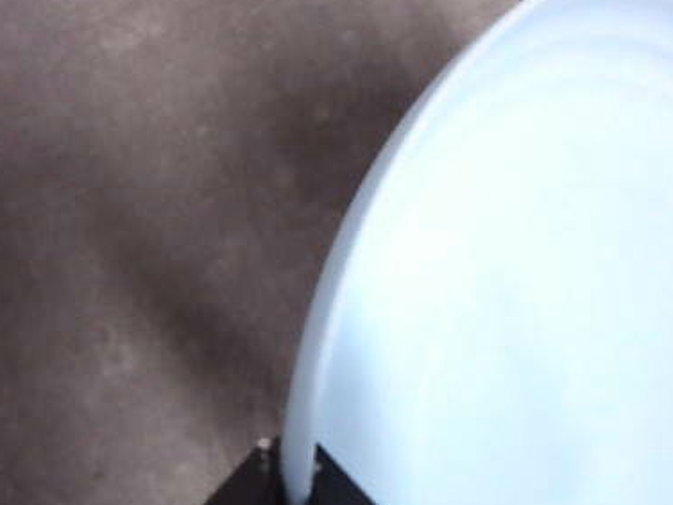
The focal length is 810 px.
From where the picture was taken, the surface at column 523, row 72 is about 6.6 inches away.
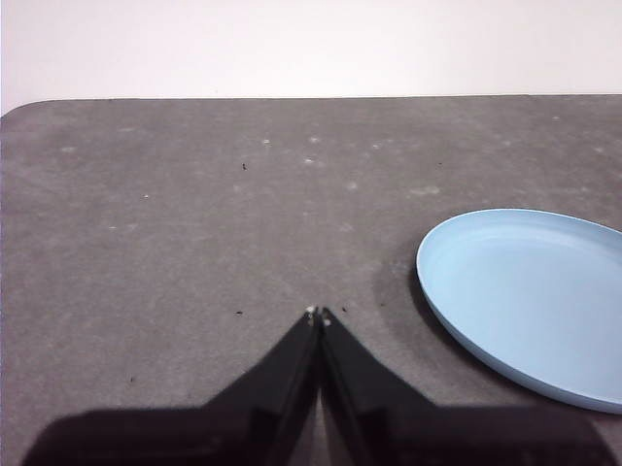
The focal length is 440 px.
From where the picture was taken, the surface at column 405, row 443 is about 2.1 inches away.
